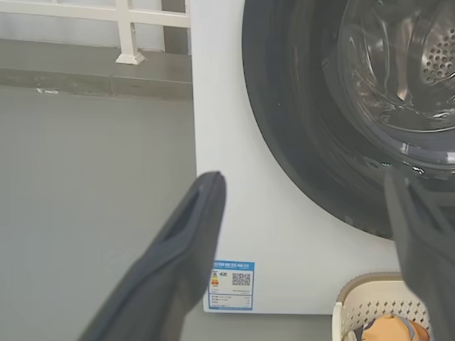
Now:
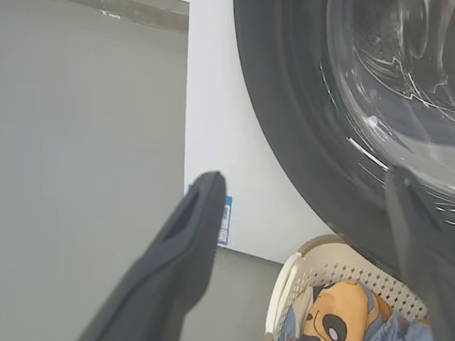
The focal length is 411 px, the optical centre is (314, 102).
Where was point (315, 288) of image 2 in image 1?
[355, 331]
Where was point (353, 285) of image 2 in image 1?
[391, 319]
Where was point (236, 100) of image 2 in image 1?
[250, 167]
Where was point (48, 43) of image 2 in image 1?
out of view
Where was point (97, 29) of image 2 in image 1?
[36, 110]
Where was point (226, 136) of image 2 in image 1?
[242, 204]
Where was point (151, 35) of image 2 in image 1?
[97, 106]
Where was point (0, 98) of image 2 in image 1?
out of view
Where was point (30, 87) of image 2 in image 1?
out of view
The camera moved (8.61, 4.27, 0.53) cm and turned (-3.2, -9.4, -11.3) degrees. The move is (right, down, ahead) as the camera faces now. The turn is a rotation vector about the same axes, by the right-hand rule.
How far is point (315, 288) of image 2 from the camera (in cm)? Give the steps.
Match in image 1: (355, 331)
Lens distortion: small
Corrected for the turn = (355, 331) rotated by (3.2, 9.4, 11.3) degrees = (378, 316)
Disparity in x = 378 - 315 = 63 px
Pixels from centre = 378 - 314 = 64 px
Depth = (focal length × move right - pixels from centre × move ahead) / disparity = (411 × 8.61 - 64 × 0.53) / 63 = (3538.71 - 33.92) / 63 = 3504.79 / 63 = 55.6 cm
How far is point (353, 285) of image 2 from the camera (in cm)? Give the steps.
Match in image 1: (391, 319)
Lens distortion: small
Corrected for the turn = (391, 319) rotated by (3.2, 9.4, 11.3) degrees = (417, 315)
Disparity in x = 417 - 353 = 64 px
Pixels from centre = 417 - 314 = 103 px
Depth = (focal length × move right - pixels from centre × move ahead) / disparity = (411 × 8.61 - 103 × 0.53) / 64 = (3538.71 - 54.59) / 64 = 3484.12 / 64 = 54.4 cm
